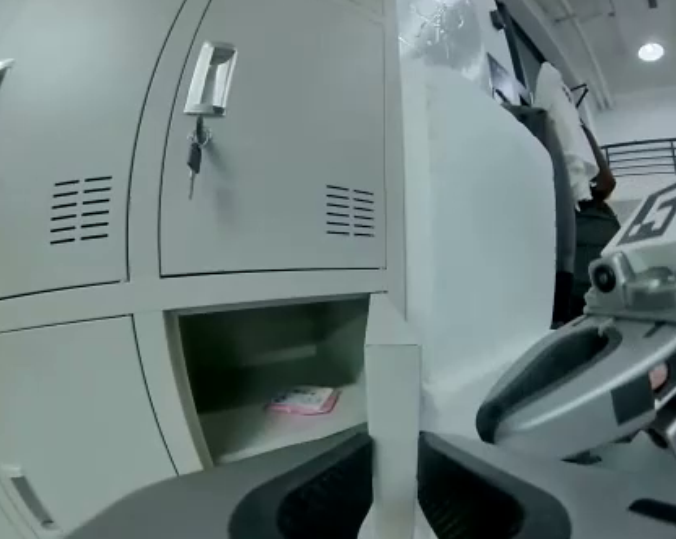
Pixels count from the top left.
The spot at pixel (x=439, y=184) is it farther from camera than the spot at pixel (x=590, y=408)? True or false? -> True.
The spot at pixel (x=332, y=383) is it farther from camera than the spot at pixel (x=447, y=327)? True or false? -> True.
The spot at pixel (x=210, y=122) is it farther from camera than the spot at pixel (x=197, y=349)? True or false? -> False.
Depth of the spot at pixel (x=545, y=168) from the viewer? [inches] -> 19.7
